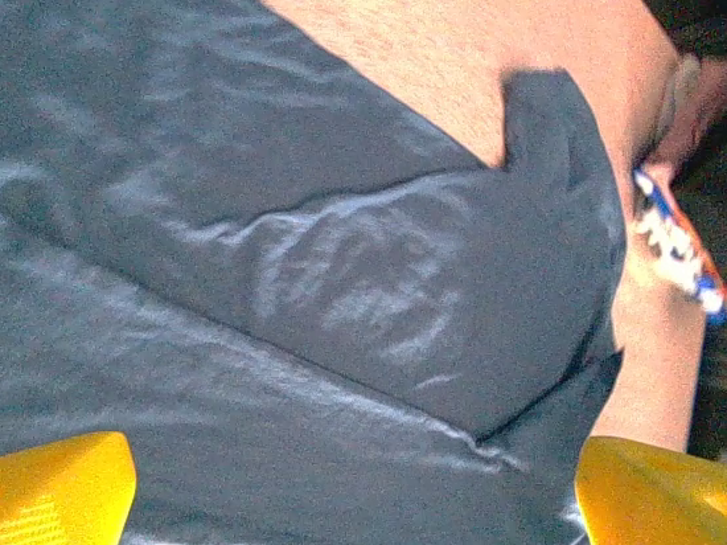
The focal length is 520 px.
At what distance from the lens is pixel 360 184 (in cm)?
35.4

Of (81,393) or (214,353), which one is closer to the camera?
(81,393)

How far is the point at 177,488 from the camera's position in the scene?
281 millimetres

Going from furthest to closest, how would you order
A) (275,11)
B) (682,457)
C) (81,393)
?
(275,11) → (81,393) → (682,457)

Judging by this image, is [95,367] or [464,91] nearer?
[95,367]

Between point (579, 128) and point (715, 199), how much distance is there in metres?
0.149

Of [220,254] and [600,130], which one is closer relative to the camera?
[220,254]

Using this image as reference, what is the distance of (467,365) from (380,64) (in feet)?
0.808

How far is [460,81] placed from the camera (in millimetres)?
414

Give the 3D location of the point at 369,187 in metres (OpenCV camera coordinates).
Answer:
(0.004, -0.059, 0.359)

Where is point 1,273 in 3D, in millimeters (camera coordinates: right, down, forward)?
(-164, 0, 226)

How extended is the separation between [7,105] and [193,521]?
235mm

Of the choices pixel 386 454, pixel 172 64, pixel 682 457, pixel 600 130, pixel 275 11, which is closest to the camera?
pixel 682 457

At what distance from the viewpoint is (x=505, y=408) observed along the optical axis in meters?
0.467

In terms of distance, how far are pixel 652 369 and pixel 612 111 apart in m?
0.325

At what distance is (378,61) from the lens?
36.0 centimetres

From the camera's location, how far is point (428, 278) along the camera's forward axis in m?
0.399

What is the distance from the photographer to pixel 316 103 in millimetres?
329

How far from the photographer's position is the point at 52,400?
24.1 cm

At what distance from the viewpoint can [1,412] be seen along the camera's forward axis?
8.97 inches

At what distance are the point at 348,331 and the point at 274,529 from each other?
0.134 meters

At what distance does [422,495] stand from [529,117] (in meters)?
0.340

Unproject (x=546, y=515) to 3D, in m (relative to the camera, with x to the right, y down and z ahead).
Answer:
(0.183, 0.242, 0.516)
